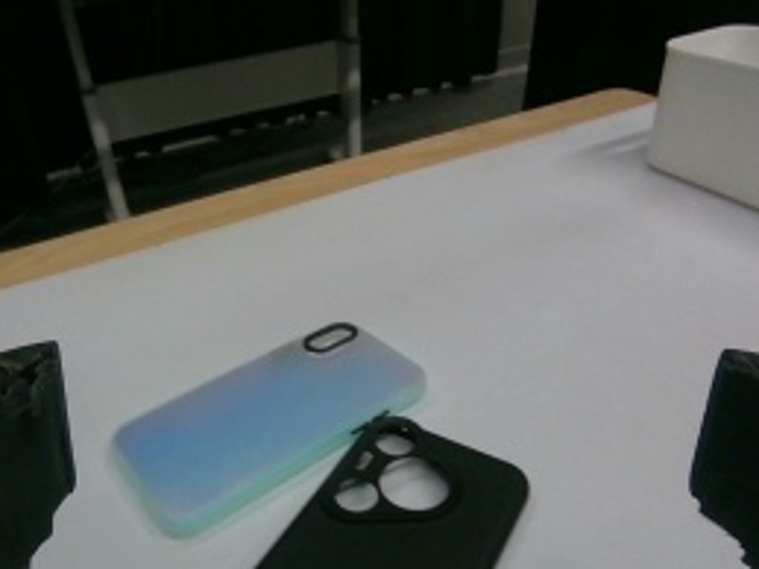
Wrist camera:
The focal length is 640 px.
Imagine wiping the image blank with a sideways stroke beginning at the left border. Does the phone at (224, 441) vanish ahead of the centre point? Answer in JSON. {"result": "yes"}
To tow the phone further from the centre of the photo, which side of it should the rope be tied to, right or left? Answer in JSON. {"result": "left"}
